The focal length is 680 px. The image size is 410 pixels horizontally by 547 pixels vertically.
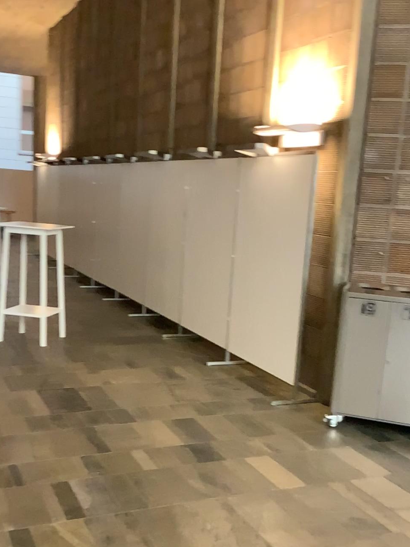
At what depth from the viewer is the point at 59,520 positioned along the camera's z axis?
3171 mm

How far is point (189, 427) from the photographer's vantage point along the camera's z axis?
14.9 ft

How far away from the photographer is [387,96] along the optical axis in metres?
5.02

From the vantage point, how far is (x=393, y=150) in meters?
5.02

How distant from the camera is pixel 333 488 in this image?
3.75 metres

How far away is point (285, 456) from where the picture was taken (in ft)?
13.7

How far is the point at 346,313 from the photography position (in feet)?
15.3

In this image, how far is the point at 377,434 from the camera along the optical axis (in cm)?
464

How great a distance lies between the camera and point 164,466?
389 cm
